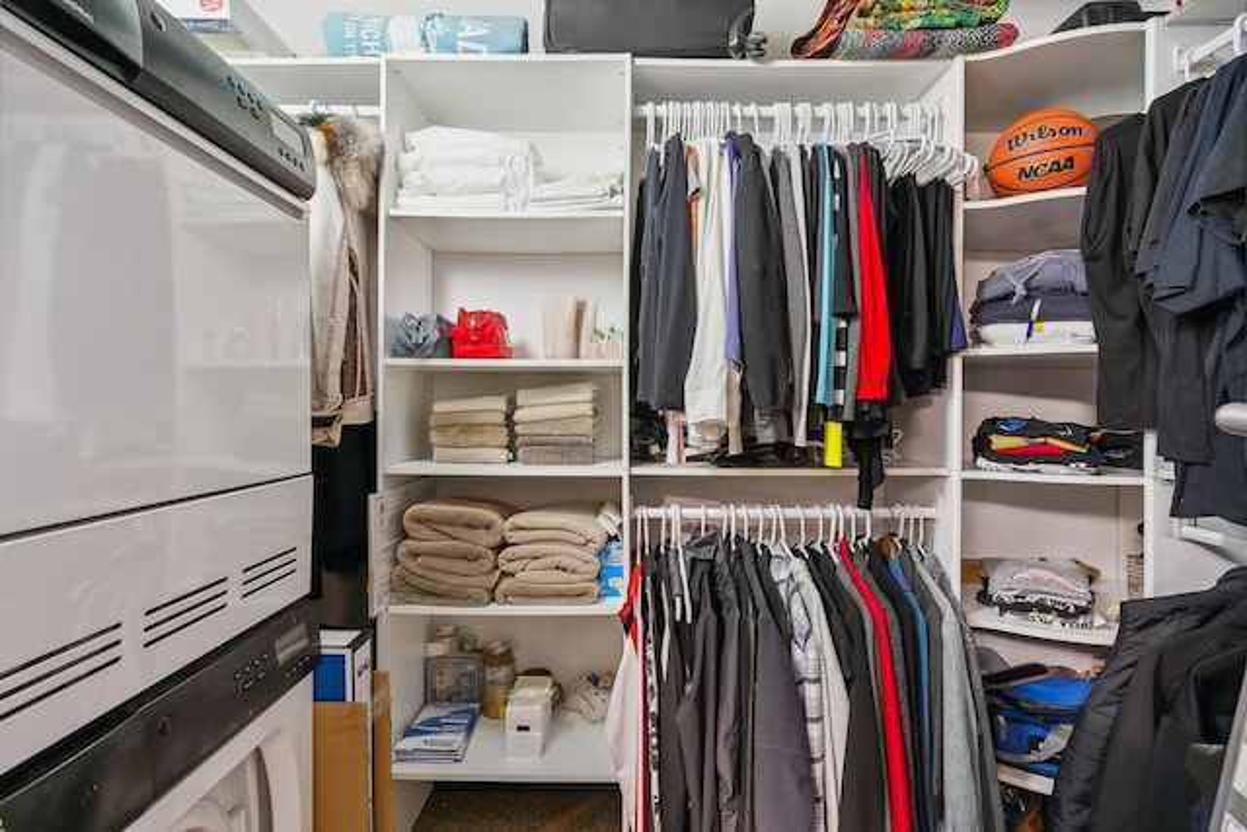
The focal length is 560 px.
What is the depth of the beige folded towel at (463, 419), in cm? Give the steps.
Endpoints: (429, 421), (507, 417)
True span: about 22.2 cm
Span in the image = sqrt((507 - 429)^2 + (421 - 417)^2) = 78 px
Distance = focal length * true span / span in the image = 560 * 22.2 / 78 = 159.4 cm
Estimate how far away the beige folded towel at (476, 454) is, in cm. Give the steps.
Endpoints: (431, 455), (512, 456)
True span: about 22.6 cm
Span in the image = sqrt((512 - 431)^2 + (456 - 455)^2) = 81 px
Distance = focal length * true span / span in the image = 560 * 22.6 / 81 = 156.2 cm
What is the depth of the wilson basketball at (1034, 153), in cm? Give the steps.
Endpoints: (988, 155), (1093, 155)
True span: about 26.5 cm
Span in the image = 1093 - 988 = 105 px
Distance = focal length * true span / span in the image = 560 * 26.5 / 105 = 141.3 cm
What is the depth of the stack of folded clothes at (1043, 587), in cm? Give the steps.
Endpoints: (977, 593), (1095, 602)
True span: about 31.3 cm
Span in the image = sqrt((1095 - 977)^2 + (602 - 593)^2) = 118 px
Distance = focal length * true span / span in the image = 560 * 31.3 / 118 = 148.5 cm
